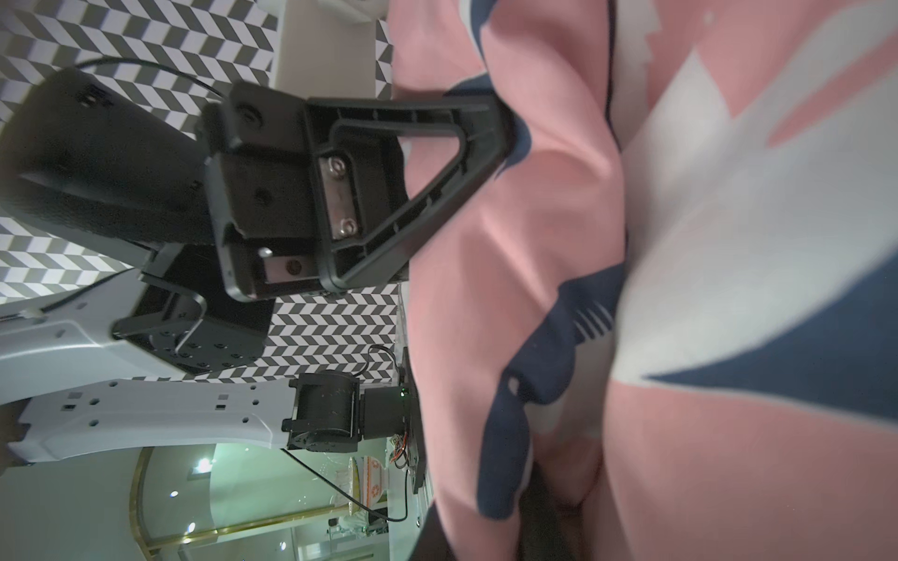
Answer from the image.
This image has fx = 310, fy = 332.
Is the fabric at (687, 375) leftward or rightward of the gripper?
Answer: right
